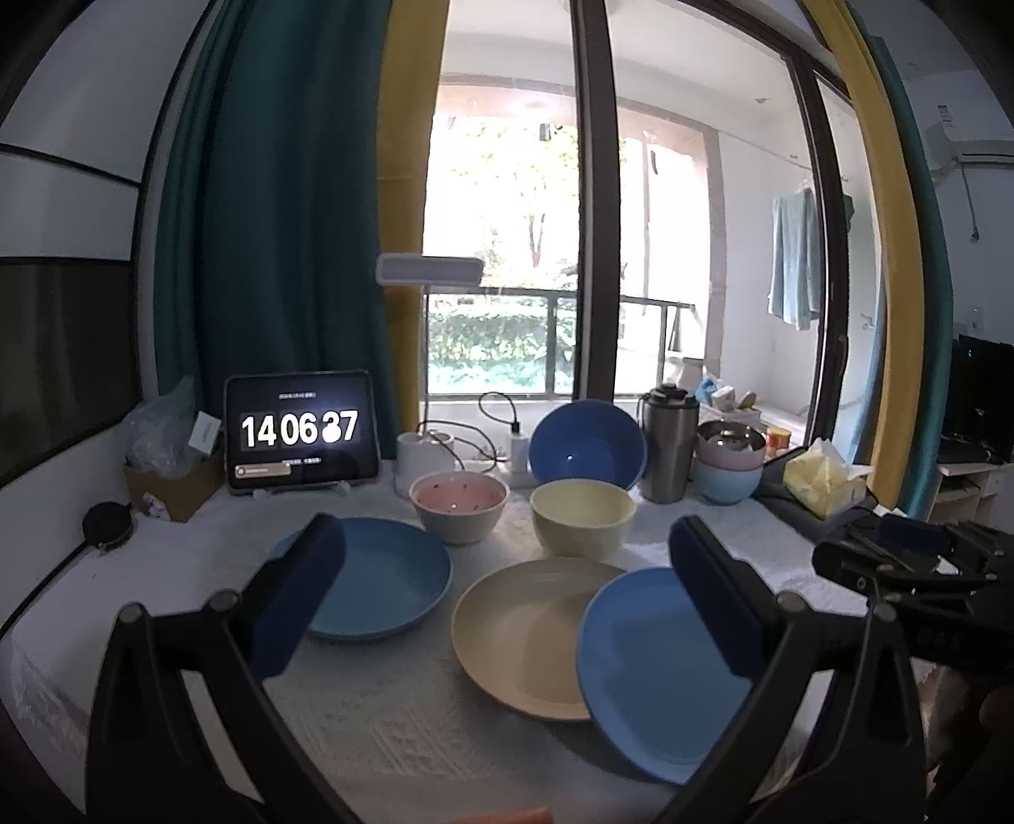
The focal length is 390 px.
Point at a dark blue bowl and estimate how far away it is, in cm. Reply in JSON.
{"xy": [586, 438], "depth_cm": 57.7}
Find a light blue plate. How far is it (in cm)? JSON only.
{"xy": [628, 679], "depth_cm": 19.1}
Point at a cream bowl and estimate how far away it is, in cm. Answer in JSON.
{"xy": [578, 533], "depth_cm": 36.1}
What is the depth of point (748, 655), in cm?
6.1
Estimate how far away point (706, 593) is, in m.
0.08
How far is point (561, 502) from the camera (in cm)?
45.6
